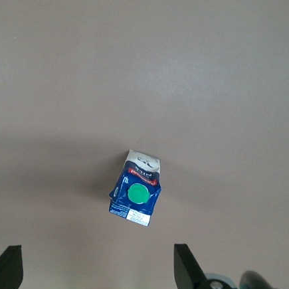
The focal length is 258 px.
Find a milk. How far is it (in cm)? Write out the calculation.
Position in the image: (135, 190)
Edges: (117, 179), (158, 195)
Size in the image = √((158 - 117)² + (195 - 179)²) = 44 px
Physical size ≈ 7.2 cm
Depth = focal length · physical size / size in the image = 258 · 7.2 / 44 = 42.2 cm
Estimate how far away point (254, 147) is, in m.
0.59
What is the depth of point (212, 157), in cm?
59.9
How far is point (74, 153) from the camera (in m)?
0.63
